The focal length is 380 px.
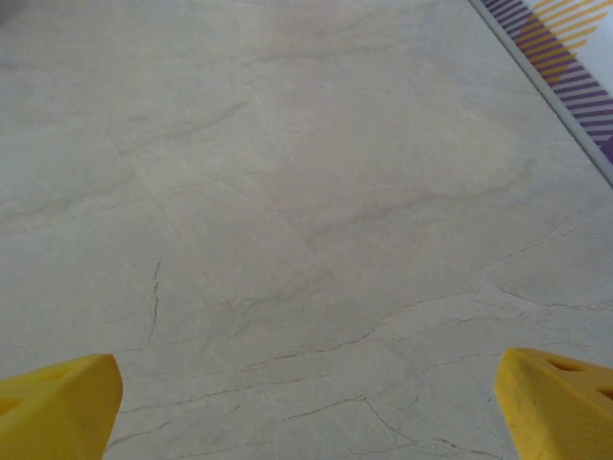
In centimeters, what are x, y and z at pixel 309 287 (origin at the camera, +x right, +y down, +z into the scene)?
(0.4, 3.0, 20.1)

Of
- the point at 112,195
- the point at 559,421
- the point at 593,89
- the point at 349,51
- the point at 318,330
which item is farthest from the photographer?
the point at 593,89

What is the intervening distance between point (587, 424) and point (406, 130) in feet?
0.77

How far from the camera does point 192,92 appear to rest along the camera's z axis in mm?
285

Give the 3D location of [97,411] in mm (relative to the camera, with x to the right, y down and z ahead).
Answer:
(-47, 41, 85)

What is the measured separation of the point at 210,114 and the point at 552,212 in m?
0.24

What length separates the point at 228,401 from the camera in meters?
0.17

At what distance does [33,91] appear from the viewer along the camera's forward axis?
0.28m

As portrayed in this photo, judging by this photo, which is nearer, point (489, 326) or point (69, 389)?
point (69, 389)

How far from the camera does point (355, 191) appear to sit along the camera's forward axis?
240 mm

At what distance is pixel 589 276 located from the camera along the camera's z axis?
21.5 cm

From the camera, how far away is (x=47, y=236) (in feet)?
0.69

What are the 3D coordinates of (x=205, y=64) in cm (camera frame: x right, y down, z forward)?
(-7.9, -13.6, 30.5)

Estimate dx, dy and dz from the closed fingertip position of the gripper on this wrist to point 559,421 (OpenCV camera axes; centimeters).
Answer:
(4.8, 0.2, -2.1)

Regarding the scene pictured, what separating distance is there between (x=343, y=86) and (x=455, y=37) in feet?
0.46

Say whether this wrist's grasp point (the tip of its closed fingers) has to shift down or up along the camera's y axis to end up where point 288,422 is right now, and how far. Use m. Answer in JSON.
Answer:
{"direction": "down", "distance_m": 0.049}

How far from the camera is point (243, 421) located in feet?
0.54

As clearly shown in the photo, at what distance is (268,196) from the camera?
0.766 ft

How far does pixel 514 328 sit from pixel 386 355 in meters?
0.07

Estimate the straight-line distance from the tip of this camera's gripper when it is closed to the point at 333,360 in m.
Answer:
0.09

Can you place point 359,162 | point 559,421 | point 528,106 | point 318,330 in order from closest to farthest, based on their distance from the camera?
point 559,421
point 318,330
point 359,162
point 528,106

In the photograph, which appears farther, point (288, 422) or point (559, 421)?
point (288, 422)

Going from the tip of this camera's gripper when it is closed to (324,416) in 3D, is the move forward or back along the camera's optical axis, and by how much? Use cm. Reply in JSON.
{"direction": "forward", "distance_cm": 7.5}

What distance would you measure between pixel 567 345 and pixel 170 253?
8.48 inches

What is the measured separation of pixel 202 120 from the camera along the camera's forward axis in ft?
0.88

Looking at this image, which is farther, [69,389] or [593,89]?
[593,89]

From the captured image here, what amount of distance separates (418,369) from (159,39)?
1.065 ft
